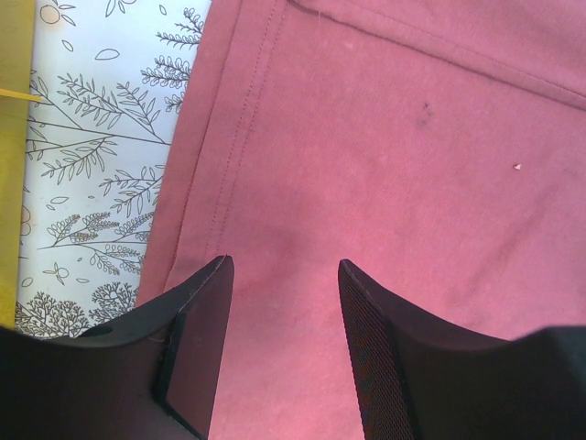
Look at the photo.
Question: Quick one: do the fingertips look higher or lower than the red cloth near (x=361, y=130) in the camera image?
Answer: Lower.

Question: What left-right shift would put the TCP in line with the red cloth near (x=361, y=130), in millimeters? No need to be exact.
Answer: Right by 40 millimeters.

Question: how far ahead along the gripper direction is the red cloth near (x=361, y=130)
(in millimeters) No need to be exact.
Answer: Approximately 73 millimeters.

